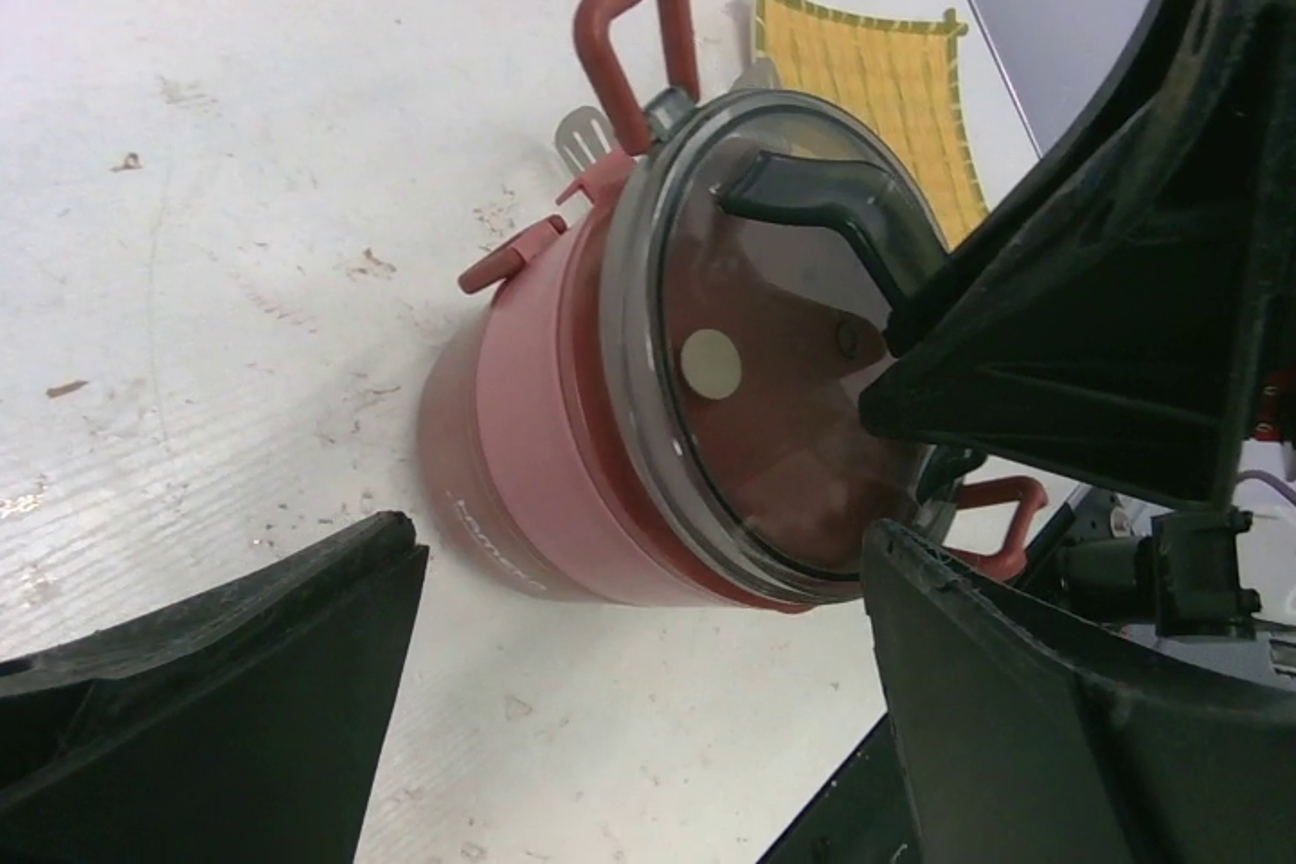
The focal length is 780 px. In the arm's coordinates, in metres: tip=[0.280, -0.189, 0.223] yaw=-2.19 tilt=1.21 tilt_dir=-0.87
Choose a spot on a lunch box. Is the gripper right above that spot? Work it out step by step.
Lunch box: pixel (524, 468)
Spot straight below the gripper: (374, 585)
Error right in the picture ≈ 0.013 m
Error up in the picture ≈ 0.029 m
Picture right, in the arm's axes = (cos(yaw), sin(yaw)) = (cos(-2.19), sin(-2.19)) = (-0.580, -0.814)
Picture up, in the arm's axes = (-sin(yaw), cos(yaw)) = (0.814, -0.580)
Move = error right · picture right + error up · picture up = 0.013 · (-0.580, -0.814) + 0.029 · (0.814, -0.580) = (0.016, -0.027) m
New position = tip + move = (0.280, -0.189) + (0.016, -0.027) = (0.296, -0.216) m
Length of the move = √(0.016² + (-0.027)²) = 0.031 m
Lined up (within 0.02 m)? 0.031 ≥ 0.02, so no
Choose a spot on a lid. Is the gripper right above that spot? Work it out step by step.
Lid: pixel (767, 360)
Spot straight below the gripper: (374, 585)
Error right in the picture ≈ 0.047 m
Error up in the picture ≈ 0.048 m
Picture right, in the arm's axes = (cos(yaw), sin(yaw)) = (cos(-2.19), sin(-2.19)) = (-0.580, -0.814)
Picture up, in the arm's axes = (-sin(yaw), cos(yaw)) = (0.814, -0.580)
Move = error right · picture right + error up · picture up = 0.047 · (-0.580, -0.814) + 0.048 · (0.814, -0.580) = (0.012, -0.066) m
New position = tip + move = (0.280, -0.189) + (0.012, -0.066) = (0.292, -0.255) m
Length of the move = √(0.012² + (-0.066)²) = 0.067 m
Lined up (within 0.02 m)? 0.067 ≥ 0.02, so no
